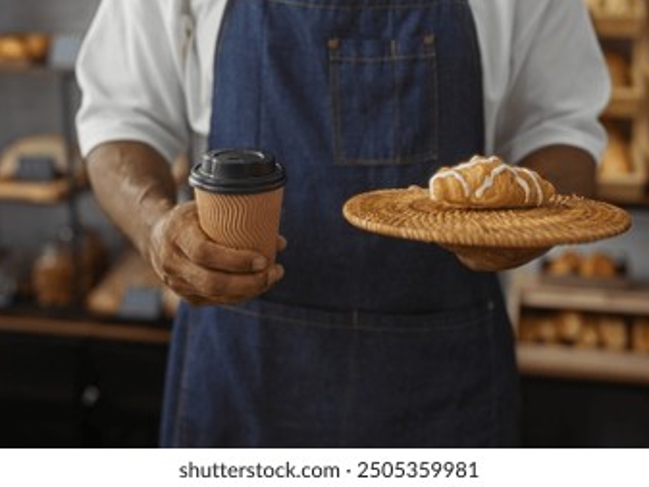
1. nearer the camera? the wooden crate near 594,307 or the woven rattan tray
The woven rattan tray
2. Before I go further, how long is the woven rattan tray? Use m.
0.26 meters
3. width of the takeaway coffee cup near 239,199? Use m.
0.08 meters
